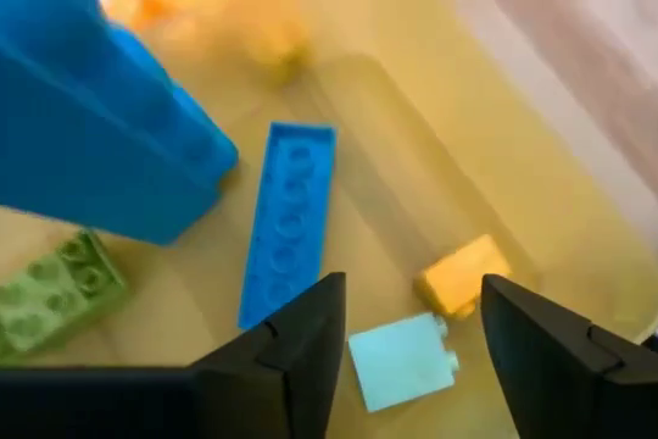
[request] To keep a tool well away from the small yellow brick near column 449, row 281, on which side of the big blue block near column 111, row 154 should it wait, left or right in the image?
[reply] Left
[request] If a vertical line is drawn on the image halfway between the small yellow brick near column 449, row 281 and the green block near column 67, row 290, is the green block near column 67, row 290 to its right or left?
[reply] Left
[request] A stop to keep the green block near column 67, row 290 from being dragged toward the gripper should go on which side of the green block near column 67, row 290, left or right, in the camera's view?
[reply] Right
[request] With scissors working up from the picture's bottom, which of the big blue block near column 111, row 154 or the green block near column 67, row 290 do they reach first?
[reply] The green block
